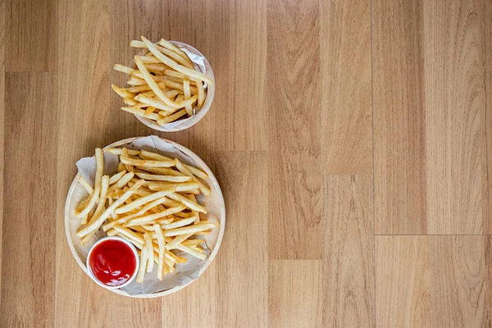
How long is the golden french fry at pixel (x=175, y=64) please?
About 10.4 cm
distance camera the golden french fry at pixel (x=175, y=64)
About 91.0 cm
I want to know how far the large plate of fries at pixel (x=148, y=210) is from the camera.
About 92.7 cm
